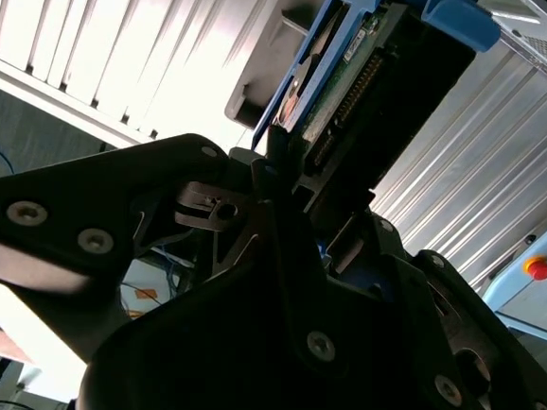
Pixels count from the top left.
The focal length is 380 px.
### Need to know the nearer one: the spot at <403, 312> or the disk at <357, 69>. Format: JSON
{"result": "spot at <403, 312>"}

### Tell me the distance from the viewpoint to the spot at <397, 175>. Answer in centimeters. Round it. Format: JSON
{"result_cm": 52}

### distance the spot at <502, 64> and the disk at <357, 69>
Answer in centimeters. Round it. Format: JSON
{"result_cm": 42}

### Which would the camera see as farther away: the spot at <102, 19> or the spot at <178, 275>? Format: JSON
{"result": "spot at <178, 275>"}

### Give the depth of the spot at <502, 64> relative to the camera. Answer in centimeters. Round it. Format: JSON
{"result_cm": 44}

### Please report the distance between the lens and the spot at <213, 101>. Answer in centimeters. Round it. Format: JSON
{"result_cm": 47}

